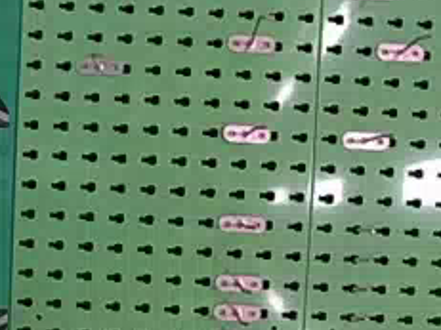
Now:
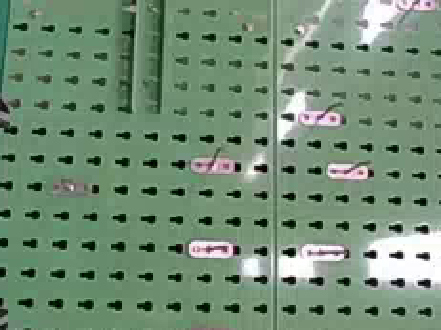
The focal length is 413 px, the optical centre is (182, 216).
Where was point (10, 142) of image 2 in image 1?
[37, 18]
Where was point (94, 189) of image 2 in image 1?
[125, 69]
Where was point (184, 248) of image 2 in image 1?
[219, 133]
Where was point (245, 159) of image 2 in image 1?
[287, 37]
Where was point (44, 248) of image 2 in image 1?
[75, 131]
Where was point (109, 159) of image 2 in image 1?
[141, 36]
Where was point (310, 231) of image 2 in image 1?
[354, 118]
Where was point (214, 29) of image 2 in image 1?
out of view
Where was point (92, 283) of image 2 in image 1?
[124, 166]
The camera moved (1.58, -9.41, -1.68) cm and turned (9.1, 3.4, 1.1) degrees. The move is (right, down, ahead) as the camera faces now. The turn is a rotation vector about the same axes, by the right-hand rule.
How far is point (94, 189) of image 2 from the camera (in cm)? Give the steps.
Same point in image 1: (125, 69)
Lens distortion: small
With the camera's turn undone = (125, 69) rotated by (-9.1, -3.4, -1.1) degrees = (101, 140)
Shift in y = 140 - 189 = -49 px
Pixels from centre = 140 - 216 = -76 px
Depth = (focal length × move down - pixels from centre × move ahead) / shift = (413 × (-9.41) - (-76) × (-1.68)) / (-49) = (-3886.33 - 127.68) / (-49) = -4014.01 / (-49) = 81.9 cm
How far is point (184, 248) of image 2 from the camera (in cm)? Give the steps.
Same point in image 1: (219, 133)
Lens distortion: small
With the camera's turn undone = (219, 133) rotated by (-9.1, -3.4, -1.1) degrees = (193, 199)
Shift in y = 199 - 248 = -49 px
Pixels from centre = 199 - 216 = -17 px
Depth = (focal length × move down - pixels from centre × move ahead) / shift = (413 × (-9.41) - (-17) × (-1.68)) / (-49) = (-3886.33 - 28.56) / (-49) = -3914.89 / (-49) = 79.9 cm
